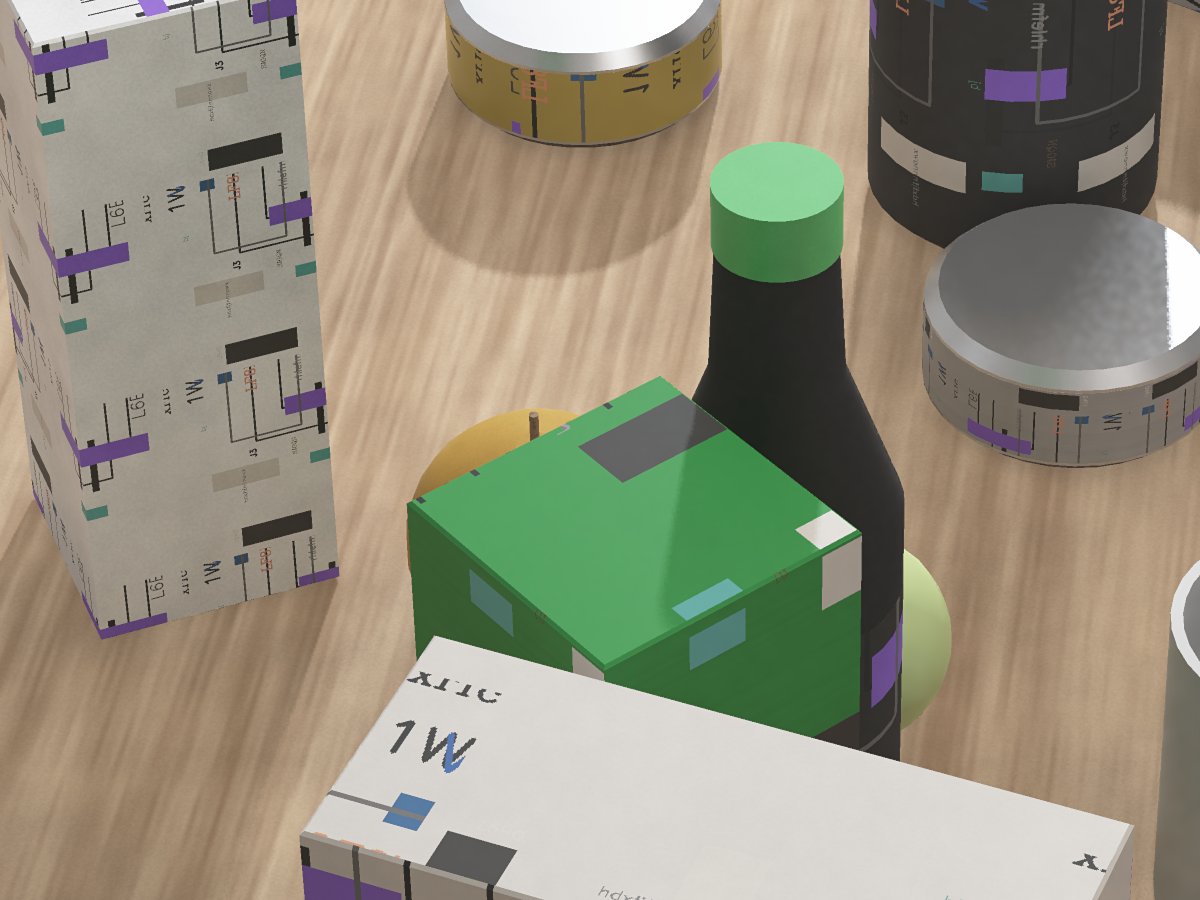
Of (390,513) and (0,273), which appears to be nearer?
(390,513)

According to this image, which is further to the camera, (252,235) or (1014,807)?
(252,235)

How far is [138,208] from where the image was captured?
1.264 meters

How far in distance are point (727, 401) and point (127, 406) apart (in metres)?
0.223

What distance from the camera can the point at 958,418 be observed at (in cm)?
139.9

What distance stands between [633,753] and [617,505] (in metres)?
0.096

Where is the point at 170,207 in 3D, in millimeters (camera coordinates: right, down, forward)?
(-109, -62, 1268)

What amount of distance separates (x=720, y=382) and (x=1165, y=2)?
13.76 inches

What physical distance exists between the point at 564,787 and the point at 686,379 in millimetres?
447

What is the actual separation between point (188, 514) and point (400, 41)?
10.94 inches

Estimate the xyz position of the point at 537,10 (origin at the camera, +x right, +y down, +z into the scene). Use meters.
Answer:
(-0.019, -0.134, 1.513)

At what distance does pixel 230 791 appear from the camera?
1300 millimetres

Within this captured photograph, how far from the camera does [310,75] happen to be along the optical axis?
5.085 feet

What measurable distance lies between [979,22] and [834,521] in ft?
1.197

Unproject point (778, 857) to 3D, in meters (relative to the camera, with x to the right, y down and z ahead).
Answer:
(0.035, 0.080, 0.975)

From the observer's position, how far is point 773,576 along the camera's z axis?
1.063 meters

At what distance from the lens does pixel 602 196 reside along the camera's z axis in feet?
4.914

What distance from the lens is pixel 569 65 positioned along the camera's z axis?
149.5cm

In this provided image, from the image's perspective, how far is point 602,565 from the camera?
1066mm

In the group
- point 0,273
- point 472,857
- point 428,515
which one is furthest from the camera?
point 0,273

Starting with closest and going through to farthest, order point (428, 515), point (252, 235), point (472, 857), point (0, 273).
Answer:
point (472, 857) → point (428, 515) → point (252, 235) → point (0, 273)

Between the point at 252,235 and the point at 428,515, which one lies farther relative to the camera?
the point at 252,235

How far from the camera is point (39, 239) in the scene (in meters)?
1.281
